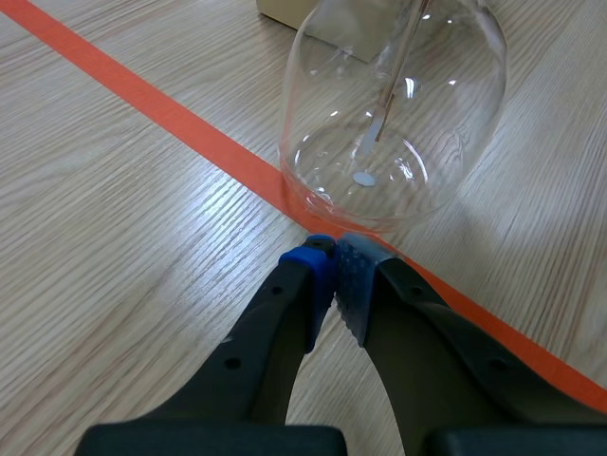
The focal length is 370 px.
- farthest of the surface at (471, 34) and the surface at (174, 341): surface at (471, 34)
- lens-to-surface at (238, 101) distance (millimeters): 225
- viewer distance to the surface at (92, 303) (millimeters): 157
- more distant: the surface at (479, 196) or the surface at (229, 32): surface at (229, 32)
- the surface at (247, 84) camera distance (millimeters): 234
